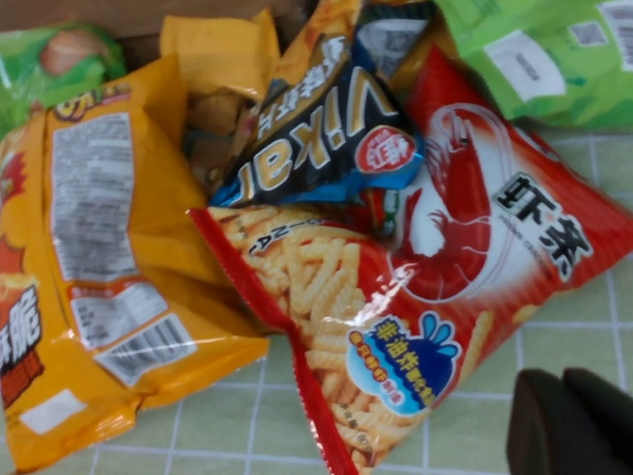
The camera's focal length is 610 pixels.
[request] Is the surface at (167,162) or is the surface at (238,339) the farther one from the camera?
[reply] I think the surface at (167,162).
[request] I want to know how far the surface at (249,212) is from the surface at (386,211). Use cm.
[reply] My estimate is 7.6 cm.
[request] What's the range from the camera to the surface at (386,211), in cm?
[reply] That's 34.1 cm.
[request] What's the depth of the surface at (498,328) in this frame, in cm?
[reply] About 30.5 cm from the camera.
[request] Judge whether the surface at (249,212) lies more than 70 cm away from the camera. Return a boolean.
[reply] False
[request] Could you check if the surface at (61,198) is closer to the camera than 70 cm? Return a boolean.
[reply] True
[request] what depth is the surface at (304,251) at
Use cm.
[reply] It's about 30.8 cm away.
